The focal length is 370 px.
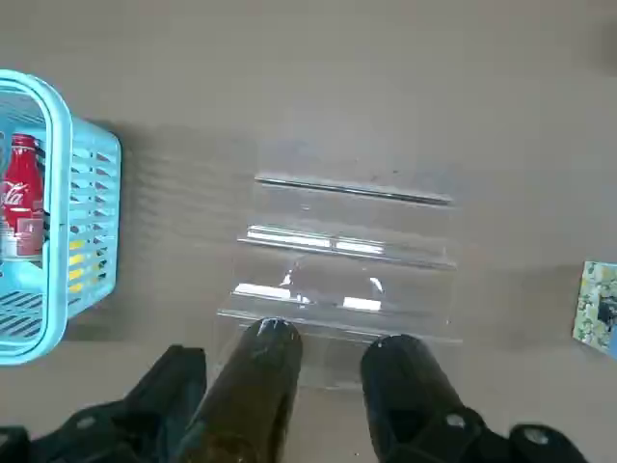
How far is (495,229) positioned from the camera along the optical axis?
55.6cm

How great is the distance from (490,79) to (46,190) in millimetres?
586

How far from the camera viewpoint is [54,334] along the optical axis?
1.353 ft

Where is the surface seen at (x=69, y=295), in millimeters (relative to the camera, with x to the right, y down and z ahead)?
(-304, 76, 465)

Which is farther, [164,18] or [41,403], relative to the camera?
[41,403]

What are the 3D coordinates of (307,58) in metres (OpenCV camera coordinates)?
(-0.006, -0.258, 0.541)

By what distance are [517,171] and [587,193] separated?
10.9cm

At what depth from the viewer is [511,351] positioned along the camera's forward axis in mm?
574

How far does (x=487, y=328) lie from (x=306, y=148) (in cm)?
39.1

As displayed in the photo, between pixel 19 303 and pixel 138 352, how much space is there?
18.0 centimetres

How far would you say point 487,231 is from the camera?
0.556 metres

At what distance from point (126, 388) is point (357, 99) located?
0.585 m

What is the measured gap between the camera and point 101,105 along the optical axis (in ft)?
1.835

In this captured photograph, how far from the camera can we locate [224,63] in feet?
1.791

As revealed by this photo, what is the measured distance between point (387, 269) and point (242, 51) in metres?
0.388

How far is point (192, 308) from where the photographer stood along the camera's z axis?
58.7 cm

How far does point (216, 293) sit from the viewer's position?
0.582 meters

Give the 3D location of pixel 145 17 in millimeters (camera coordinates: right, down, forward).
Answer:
(-245, -320, 543)

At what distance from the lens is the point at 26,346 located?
0.419 meters

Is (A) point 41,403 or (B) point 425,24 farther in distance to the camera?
(A) point 41,403
